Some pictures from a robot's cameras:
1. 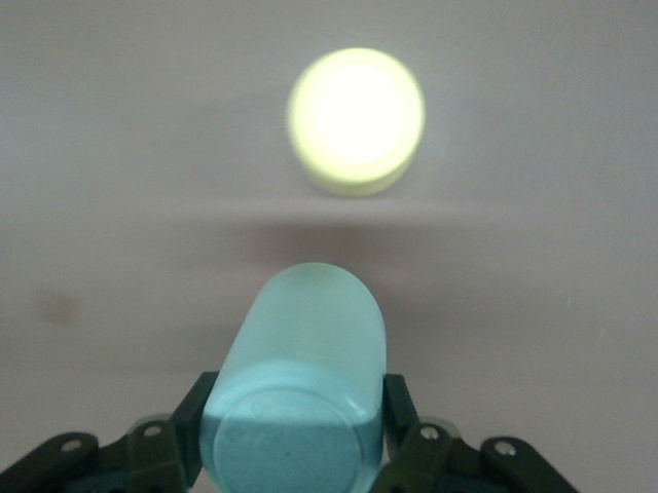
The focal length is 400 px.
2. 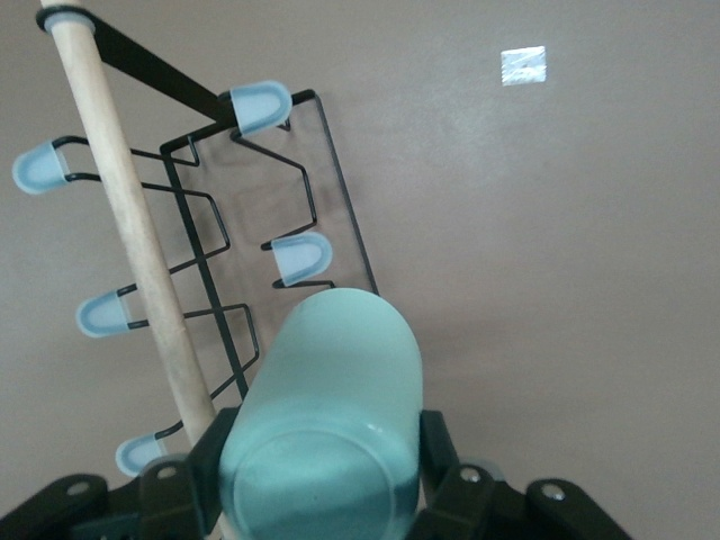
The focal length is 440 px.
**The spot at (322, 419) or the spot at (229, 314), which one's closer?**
spot at (322, 419)

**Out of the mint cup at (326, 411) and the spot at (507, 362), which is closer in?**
mint cup at (326, 411)

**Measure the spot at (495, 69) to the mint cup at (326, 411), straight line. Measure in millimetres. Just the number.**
285

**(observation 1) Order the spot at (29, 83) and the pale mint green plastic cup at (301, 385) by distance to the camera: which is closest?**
pale mint green plastic cup at (301, 385)

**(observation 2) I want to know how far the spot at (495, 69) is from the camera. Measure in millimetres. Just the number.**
311

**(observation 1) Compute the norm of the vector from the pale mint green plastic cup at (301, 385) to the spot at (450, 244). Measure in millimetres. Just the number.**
168

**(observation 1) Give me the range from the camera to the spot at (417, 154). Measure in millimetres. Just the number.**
247

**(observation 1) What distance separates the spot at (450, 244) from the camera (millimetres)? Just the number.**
255

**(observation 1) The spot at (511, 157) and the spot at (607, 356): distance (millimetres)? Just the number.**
148

